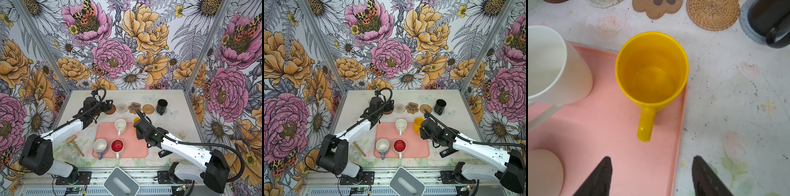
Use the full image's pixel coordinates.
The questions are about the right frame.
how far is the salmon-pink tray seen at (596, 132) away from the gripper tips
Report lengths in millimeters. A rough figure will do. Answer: Approximately 166 millimetres.
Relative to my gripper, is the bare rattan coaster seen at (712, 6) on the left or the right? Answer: Right for the bare rattan coaster seen at (712, 6).
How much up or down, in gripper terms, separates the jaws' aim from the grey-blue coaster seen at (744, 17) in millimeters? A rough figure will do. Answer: 74 millimetres up in the wrist view.
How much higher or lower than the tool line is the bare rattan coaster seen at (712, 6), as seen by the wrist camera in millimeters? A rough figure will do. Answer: That's 92 millimetres up, gripper frame.
